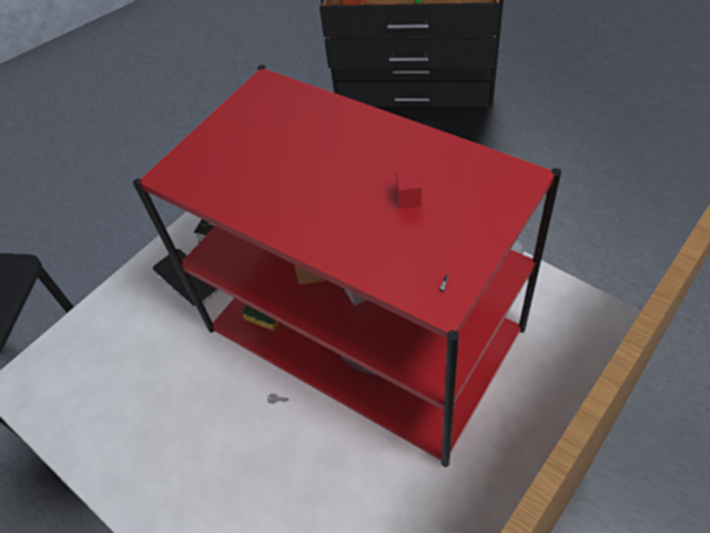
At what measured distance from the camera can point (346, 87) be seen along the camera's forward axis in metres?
2.670

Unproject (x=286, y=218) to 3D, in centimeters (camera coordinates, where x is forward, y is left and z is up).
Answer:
(85.0, 8.8, 6.2)

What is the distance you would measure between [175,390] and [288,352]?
8.27 inches

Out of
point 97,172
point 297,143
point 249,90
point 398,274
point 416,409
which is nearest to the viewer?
point 398,274

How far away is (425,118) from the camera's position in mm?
2680

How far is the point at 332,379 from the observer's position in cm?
113.2

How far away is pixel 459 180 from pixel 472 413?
0.414m

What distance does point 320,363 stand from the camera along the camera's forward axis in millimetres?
1152

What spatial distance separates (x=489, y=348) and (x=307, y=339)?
322mm

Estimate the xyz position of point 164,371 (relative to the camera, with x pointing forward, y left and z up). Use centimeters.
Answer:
(118.7, 34.4, -18.9)

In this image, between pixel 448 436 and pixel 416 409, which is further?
pixel 416 409

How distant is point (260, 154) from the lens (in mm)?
925

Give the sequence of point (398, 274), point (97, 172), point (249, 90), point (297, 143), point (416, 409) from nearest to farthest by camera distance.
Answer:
point (398, 274) < point (297, 143) < point (249, 90) < point (416, 409) < point (97, 172)

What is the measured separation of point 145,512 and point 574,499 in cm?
117.1

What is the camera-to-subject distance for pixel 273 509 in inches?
40.27

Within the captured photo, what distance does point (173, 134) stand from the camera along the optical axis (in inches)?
108.55

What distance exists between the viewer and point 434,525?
98.7 cm

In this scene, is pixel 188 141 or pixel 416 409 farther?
pixel 416 409

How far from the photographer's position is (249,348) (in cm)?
118.4

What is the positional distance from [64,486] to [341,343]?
4.394ft

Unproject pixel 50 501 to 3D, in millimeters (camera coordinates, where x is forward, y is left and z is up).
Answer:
(1861, 862, -665)

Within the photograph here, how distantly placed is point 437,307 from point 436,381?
19.1cm

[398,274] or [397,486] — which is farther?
[397,486]
